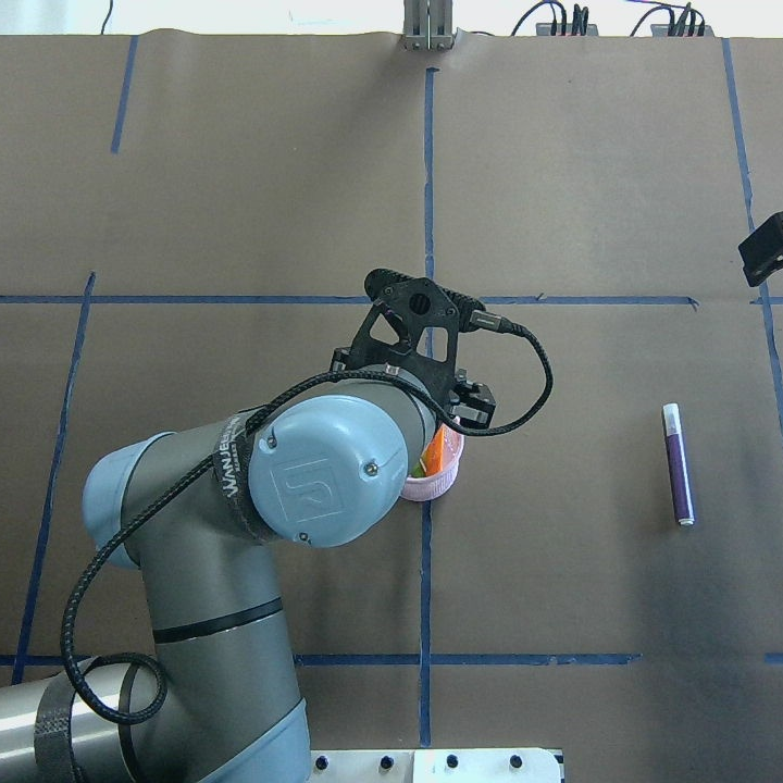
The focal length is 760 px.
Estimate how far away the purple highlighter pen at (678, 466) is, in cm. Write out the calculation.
Physical size ≈ 13.5 cm
Edges: (671, 405), (686, 527)
Size in the image = √((686 − 671)² + (527 − 405)²) = 123 px
Distance = focal length × physical size / size in the image = 760 × 13.5 / 123 = 83.4 cm
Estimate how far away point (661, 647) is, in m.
0.761
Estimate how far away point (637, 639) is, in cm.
76.4
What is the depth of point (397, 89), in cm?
100.6
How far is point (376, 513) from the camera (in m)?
0.395
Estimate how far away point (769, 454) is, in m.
0.832
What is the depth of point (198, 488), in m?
0.423
